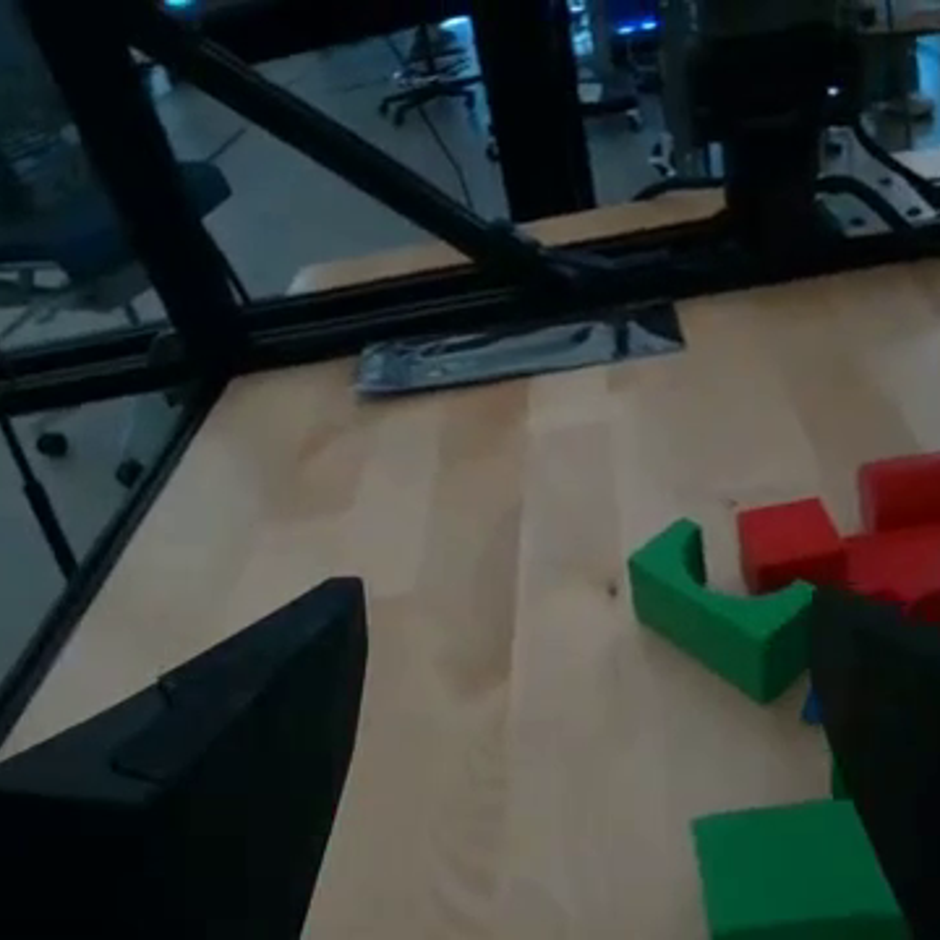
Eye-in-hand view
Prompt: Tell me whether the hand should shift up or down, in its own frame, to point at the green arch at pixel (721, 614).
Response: In the end effector's frame, the vertical direction toward the green arch at pixel (721, 614) is down.

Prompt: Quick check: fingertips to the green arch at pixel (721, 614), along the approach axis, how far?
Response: The gripper's remaining advance to be level with the green arch at pixel (721, 614) is 140 millimetres.

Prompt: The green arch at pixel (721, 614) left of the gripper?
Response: No

